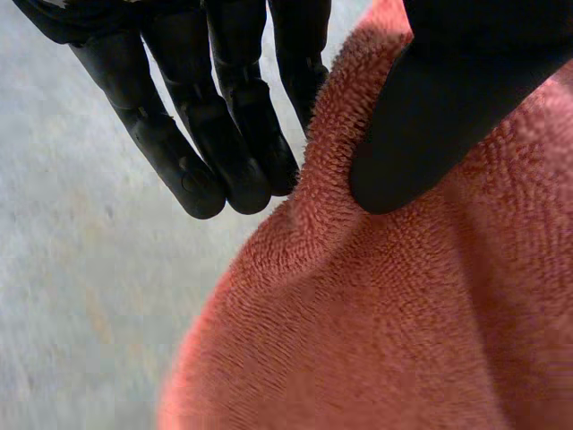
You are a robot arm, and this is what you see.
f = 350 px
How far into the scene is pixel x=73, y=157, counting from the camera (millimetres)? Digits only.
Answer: 609
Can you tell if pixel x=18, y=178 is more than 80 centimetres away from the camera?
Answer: no
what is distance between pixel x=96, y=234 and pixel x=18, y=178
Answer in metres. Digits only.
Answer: 0.182
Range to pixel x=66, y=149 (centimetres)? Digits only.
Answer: 61.4
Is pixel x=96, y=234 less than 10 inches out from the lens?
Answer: no
